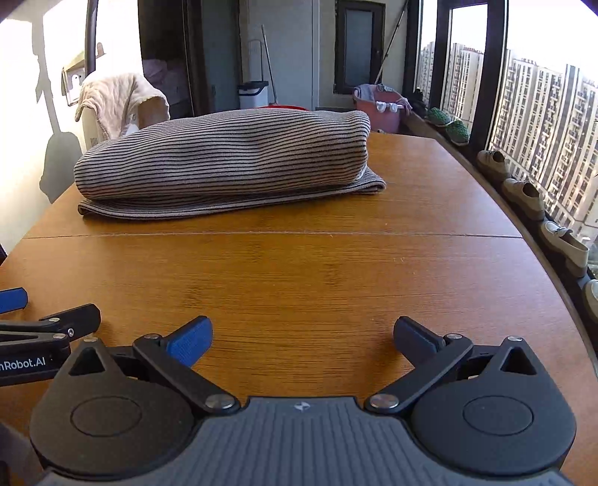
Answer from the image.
Checking: how far is the bare wooden bench near (299,277) from my camera right now?
Approximately 18 centimeters.
Checking: how far is pixel (247,129) from my camera right now?
Approximately 23 centimeters.
Looking at this photo, is pixel (401,460) farther from the camera than the folded striped garment near (224,165)? Write 1 for yes and 0 for no.
0
Pixel (219,101) or pixel (232,340), farther from camera?
Pixel (219,101).
How far does the camera sit from pixel (342,135)?
Approximately 21 centimeters.
